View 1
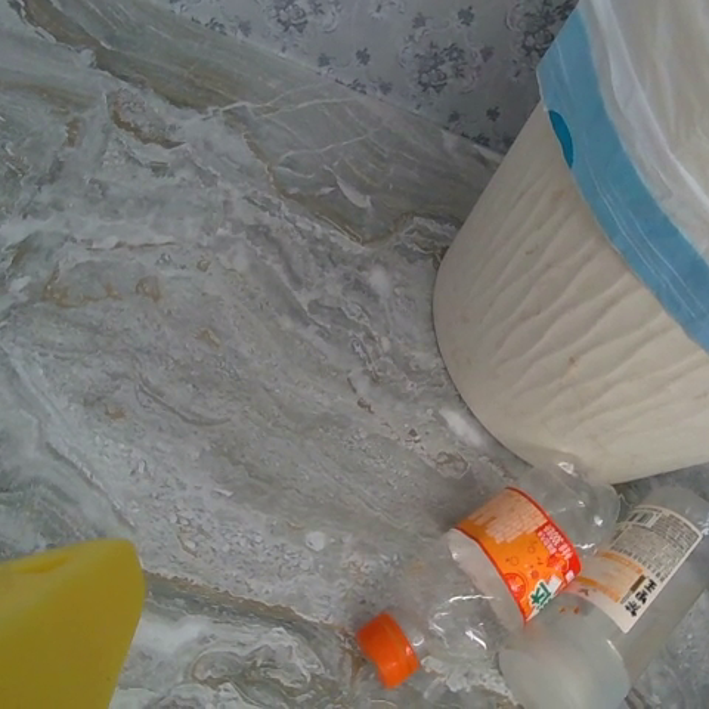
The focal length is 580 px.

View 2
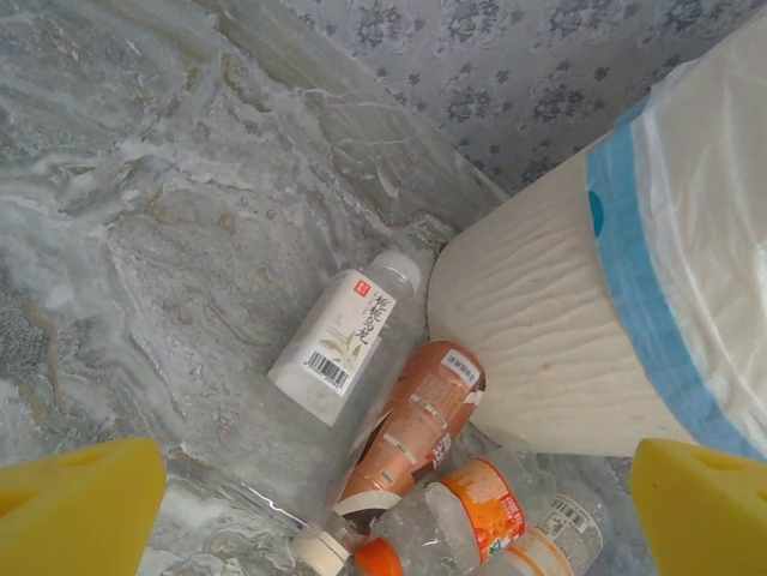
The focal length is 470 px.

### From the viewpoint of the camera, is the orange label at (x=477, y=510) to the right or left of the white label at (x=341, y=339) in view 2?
right

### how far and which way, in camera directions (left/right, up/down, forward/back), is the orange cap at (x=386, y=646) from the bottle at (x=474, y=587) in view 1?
left 42 mm / down 20 mm / back 18 mm

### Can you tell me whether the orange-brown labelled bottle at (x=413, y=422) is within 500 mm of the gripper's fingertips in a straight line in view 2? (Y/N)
Y

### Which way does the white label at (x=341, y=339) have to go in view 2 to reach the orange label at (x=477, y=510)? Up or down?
down

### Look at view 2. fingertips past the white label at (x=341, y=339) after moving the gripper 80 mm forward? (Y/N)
N

